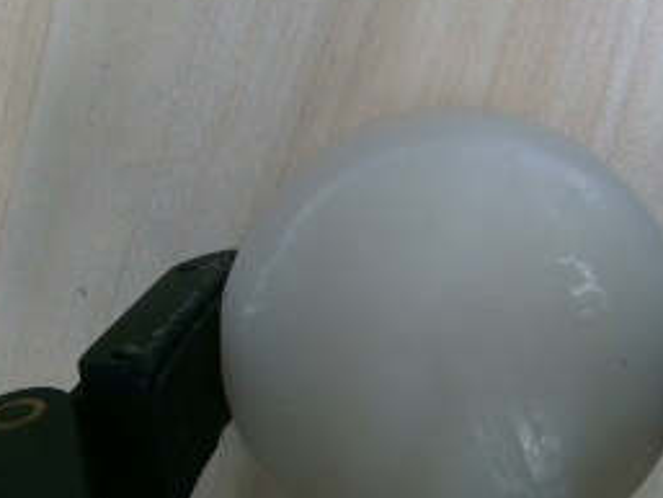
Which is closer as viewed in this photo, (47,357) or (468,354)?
(468,354)

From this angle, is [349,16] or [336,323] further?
[349,16]

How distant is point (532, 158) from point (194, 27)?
2.76 inches

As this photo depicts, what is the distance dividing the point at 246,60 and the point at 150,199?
0.106 ft

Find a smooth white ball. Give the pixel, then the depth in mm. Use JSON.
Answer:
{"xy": [457, 334], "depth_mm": 66}

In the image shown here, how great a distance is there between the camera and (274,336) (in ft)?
0.237

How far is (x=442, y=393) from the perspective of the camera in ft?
0.218

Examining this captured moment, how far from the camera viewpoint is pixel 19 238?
11.6 centimetres

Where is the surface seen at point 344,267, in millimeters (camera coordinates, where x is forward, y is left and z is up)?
(69, -2, -2)

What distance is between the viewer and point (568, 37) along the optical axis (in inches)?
3.84

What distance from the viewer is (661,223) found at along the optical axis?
0.099 m

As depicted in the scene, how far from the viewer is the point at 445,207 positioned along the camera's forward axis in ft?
0.220

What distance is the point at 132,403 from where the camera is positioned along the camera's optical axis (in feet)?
0.223

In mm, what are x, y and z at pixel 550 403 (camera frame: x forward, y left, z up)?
(66, -27, -19)

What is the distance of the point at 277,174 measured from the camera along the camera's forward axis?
108 millimetres

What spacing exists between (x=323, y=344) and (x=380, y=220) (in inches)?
0.66
